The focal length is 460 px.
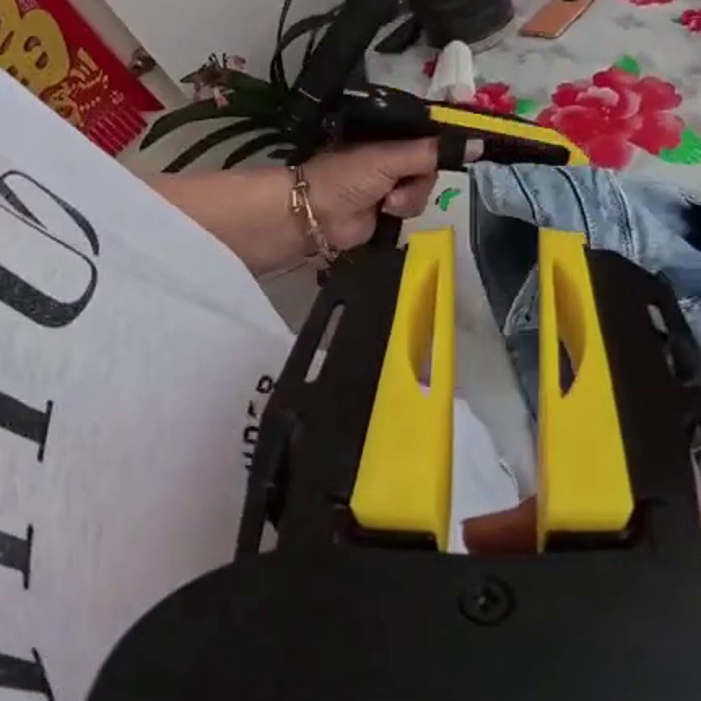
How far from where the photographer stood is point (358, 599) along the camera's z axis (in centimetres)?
5.5

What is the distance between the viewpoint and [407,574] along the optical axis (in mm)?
56

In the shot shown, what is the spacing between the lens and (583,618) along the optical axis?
0.152ft

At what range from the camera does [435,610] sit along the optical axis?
0.170ft

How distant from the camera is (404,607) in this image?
0.053 m
